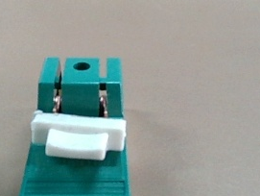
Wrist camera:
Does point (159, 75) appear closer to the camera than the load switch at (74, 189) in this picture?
no

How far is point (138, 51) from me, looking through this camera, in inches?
12.4

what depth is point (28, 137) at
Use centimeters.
21.4

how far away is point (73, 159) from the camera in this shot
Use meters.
0.156

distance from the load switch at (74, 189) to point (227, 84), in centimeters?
16.8

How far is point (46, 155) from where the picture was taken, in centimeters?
15.7

